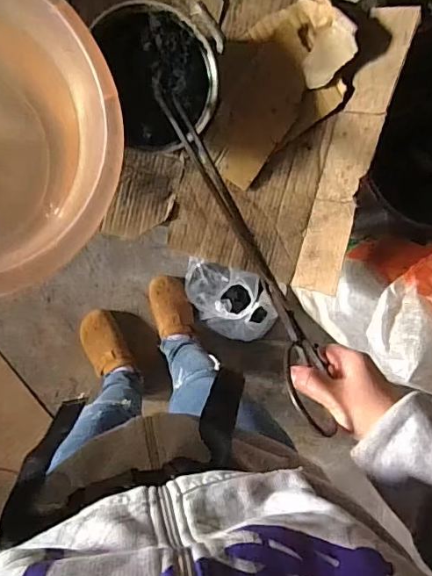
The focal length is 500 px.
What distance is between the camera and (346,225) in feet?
2.830

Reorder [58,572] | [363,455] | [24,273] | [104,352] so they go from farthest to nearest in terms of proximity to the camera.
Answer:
1. [104,352]
2. [24,273]
3. [363,455]
4. [58,572]

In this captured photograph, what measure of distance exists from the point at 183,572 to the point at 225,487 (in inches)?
4.69

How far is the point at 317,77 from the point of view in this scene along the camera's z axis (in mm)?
873

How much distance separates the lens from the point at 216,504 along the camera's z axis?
320 millimetres

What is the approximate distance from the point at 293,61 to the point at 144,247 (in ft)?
1.983

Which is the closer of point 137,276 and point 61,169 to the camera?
point 61,169

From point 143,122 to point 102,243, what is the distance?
0.515 metres

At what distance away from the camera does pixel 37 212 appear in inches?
22.85

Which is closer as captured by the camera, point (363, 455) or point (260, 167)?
point (363, 455)

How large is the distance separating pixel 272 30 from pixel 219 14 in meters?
0.094

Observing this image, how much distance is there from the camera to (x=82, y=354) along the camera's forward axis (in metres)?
1.326

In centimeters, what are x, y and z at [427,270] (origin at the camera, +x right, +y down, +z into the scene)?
(36.9, -3.0, 87.2)

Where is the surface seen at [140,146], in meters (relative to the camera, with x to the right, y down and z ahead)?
(-0.124, -0.234, 0.833)

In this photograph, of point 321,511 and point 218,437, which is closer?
point 321,511

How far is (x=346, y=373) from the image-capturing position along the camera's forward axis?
44.5 cm

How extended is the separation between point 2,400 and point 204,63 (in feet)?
3.261

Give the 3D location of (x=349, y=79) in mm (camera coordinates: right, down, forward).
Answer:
(229, -359, 873)

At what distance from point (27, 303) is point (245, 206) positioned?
0.674 metres

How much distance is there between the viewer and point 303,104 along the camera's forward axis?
89.8 centimetres

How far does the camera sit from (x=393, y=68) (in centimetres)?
81.5

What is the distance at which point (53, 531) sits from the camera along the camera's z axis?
31.4 centimetres

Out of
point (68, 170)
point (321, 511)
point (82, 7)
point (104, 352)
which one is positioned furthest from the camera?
point (104, 352)
